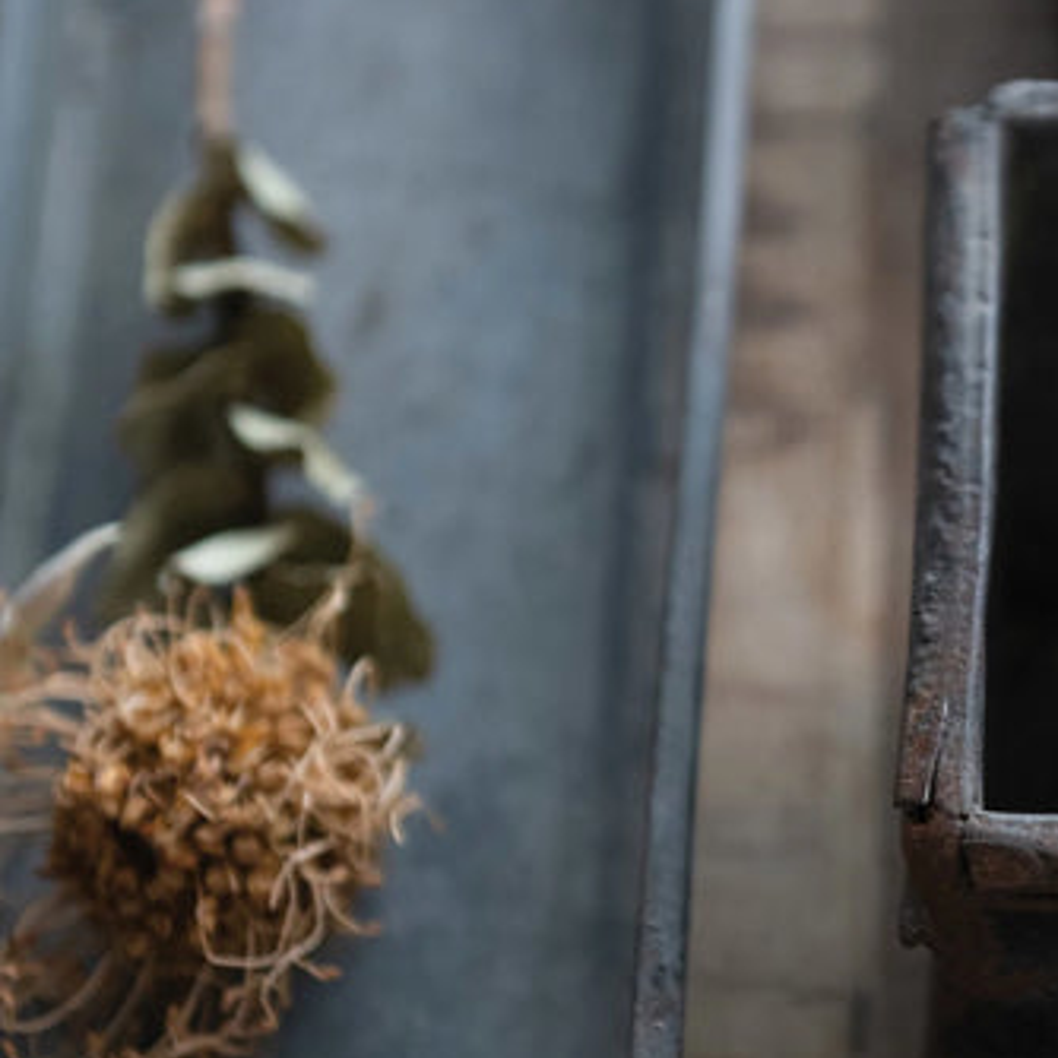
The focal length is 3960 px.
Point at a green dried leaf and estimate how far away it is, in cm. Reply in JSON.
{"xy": [216, 388], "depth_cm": 48.5}
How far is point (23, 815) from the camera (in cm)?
47.0
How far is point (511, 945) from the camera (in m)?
0.467
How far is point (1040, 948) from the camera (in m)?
0.393
